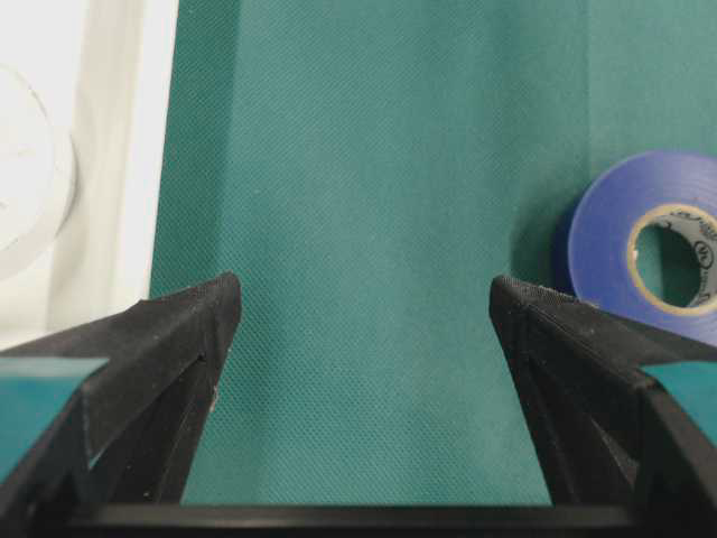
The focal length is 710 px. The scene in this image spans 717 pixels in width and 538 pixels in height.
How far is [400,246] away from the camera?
24.4cm

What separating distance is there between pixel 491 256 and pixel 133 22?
0.494ft

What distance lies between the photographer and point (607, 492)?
4.72 inches

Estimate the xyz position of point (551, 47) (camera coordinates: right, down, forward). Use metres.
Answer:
(0.076, -0.080, 0.263)

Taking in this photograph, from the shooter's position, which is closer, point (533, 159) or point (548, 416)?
point (548, 416)

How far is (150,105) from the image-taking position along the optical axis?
0.206 m

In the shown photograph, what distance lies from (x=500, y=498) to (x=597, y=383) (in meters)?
0.133

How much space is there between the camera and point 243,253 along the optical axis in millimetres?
239

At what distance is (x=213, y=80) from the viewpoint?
0.827ft

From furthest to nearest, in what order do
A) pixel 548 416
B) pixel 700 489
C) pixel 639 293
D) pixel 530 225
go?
pixel 530 225, pixel 639 293, pixel 548 416, pixel 700 489

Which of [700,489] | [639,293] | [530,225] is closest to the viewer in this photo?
[700,489]

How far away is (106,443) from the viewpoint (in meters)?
0.099

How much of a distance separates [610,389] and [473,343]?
0.442 feet

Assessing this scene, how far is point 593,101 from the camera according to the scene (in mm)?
260

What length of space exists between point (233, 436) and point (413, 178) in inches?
4.16

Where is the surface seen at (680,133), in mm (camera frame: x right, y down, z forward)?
(122, -47, 259)

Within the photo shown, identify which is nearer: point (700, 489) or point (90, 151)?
point (700, 489)

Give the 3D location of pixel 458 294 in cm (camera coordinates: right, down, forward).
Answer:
(3.8, 1.0, 24.1)

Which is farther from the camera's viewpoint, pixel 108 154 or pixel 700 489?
pixel 108 154

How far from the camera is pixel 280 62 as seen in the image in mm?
255

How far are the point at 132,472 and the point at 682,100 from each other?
0.233m

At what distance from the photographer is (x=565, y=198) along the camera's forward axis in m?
0.251

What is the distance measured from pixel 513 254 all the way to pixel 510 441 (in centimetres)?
6.2
